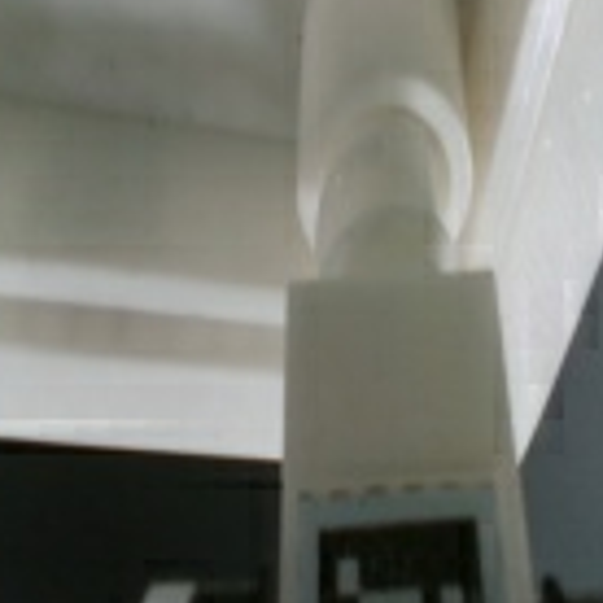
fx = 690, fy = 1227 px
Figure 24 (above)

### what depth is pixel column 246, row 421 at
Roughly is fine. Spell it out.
one hundred fifty millimetres

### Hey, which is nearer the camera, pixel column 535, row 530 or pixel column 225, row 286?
pixel column 225, row 286

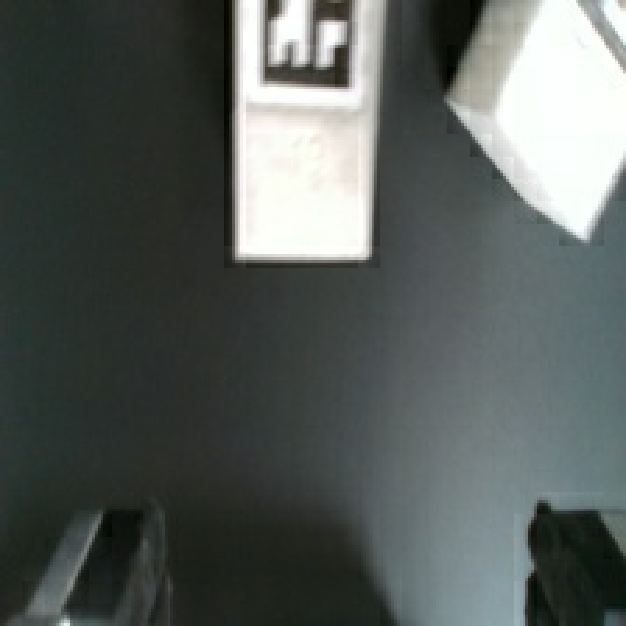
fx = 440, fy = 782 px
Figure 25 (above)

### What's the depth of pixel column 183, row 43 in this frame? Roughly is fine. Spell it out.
one hundred nineteen millimetres

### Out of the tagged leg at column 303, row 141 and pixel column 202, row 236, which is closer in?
the tagged leg at column 303, row 141

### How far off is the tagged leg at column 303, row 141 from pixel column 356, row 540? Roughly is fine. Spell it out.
eighty-five millimetres

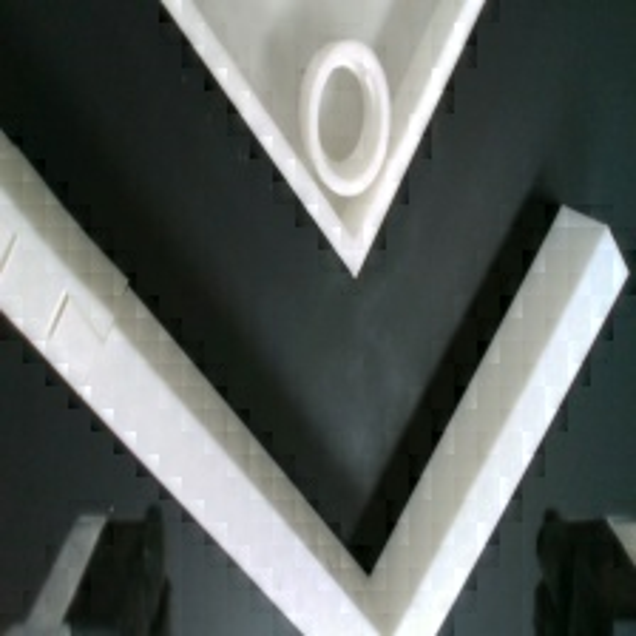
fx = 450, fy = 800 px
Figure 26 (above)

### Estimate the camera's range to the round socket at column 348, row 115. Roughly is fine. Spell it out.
one hundred eighty-seven millimetres

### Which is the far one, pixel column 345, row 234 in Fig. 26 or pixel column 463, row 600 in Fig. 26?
pixel column 463, row 600 in Fig. 26

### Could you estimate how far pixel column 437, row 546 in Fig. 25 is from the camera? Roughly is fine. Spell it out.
one hundred fifty-two millimetres

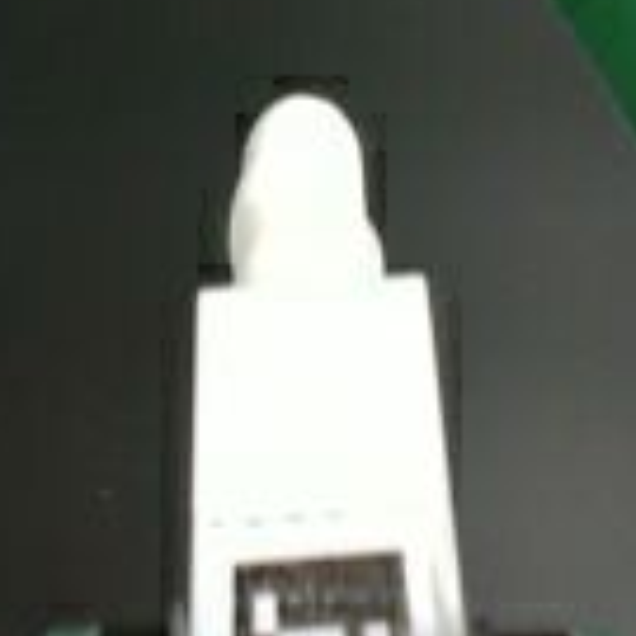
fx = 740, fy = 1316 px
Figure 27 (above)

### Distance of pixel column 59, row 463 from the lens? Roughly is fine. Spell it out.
two hundred millimetres

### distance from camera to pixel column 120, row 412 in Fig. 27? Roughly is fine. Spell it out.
two hundred six millimetres

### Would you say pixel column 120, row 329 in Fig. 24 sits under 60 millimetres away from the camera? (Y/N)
N

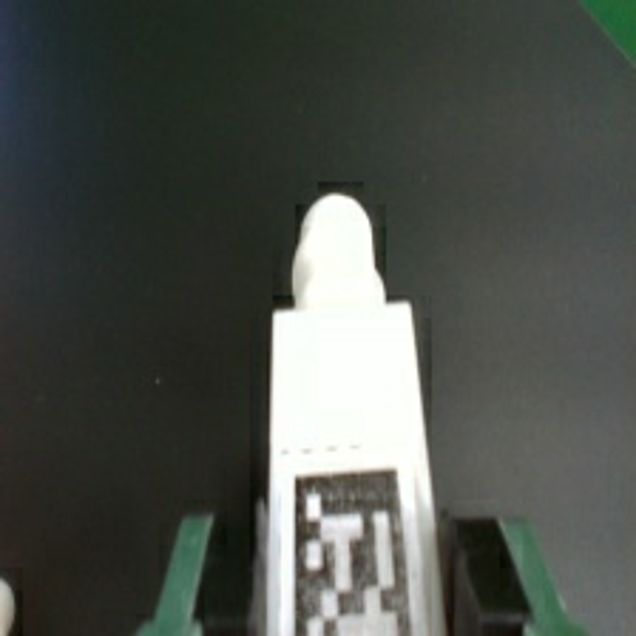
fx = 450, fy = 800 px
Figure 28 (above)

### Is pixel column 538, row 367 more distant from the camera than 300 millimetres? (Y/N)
N

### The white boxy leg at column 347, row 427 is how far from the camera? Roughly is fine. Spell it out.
seventy-four millimetres

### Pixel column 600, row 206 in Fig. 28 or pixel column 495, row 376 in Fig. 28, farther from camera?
pixel column 600, row 206 in Fig. 28

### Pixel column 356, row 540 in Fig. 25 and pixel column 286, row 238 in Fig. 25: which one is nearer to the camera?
pixel column 286, row 238 in Fig. 25

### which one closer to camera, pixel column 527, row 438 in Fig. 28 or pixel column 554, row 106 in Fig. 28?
pixel column 527, row 438 in Fig. 28

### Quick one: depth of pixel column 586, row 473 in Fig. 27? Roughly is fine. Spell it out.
two hundred eight millimetres

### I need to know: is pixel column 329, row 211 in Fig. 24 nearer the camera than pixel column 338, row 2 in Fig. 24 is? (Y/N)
Y

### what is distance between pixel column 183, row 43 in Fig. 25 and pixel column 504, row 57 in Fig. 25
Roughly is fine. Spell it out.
eighty-one millimetres

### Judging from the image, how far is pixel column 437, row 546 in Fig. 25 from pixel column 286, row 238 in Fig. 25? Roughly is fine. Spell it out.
ninety millimetres

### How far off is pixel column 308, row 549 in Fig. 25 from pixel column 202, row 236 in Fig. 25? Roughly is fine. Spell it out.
sixty-eight millimetres

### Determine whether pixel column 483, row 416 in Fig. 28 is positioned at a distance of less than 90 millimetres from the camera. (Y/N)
N

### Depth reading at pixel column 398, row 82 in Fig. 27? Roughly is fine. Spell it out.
two hundred fifty-nine millimetres

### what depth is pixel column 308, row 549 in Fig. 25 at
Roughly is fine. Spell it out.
one hundred forty-nine millimetres

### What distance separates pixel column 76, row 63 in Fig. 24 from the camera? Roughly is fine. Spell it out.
one hundred thirty-eight millimetres

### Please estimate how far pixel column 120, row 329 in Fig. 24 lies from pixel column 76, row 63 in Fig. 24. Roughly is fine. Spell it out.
thirty-one millimetres

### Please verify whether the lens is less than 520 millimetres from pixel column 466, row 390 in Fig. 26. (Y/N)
Y

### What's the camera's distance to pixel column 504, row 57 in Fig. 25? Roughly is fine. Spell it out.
one hundred millimetres

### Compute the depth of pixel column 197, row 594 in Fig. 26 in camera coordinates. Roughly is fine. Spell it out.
two hundred twenty-one millimetres

